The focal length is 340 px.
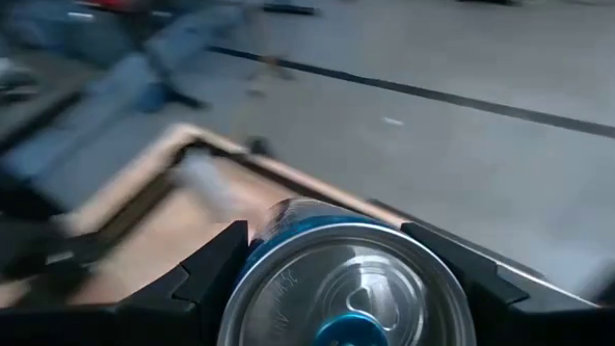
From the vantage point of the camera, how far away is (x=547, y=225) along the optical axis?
132.2cm

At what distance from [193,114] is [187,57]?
1029mm

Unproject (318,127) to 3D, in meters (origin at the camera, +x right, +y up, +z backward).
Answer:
(0.067, 0.281, -2.080)

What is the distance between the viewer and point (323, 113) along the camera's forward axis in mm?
2153

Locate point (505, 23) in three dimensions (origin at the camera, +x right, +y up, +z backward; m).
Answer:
(1.336, 1.010, -2.280)

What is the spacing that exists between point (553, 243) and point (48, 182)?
10.165 ft

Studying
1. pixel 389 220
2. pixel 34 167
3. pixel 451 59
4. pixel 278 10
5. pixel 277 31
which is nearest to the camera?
pixel 389 220

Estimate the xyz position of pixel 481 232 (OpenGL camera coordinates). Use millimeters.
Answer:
(714, -243, -1377)

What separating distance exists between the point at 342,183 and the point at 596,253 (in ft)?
3.415

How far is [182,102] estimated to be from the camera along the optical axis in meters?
2.696

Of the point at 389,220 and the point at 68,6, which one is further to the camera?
the point at 68,6

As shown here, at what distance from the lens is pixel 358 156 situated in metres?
1.834

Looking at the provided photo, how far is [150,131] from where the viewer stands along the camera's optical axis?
255.4 centimetres

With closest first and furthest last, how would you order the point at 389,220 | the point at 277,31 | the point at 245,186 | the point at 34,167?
the point at 389,220, the point at 245,186, the point at 34,167, the point at 277,31

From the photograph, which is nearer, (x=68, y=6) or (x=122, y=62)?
(x=68, y=6)

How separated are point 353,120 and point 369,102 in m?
0.178

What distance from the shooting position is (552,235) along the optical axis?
1294mm

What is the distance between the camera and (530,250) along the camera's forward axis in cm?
127.7

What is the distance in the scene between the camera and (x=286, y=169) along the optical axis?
654mm

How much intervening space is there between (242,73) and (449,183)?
6.217 feet

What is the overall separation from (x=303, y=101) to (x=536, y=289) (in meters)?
2.292

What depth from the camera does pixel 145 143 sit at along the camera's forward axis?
2.452 m

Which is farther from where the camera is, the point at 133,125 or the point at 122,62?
the point at 122,62
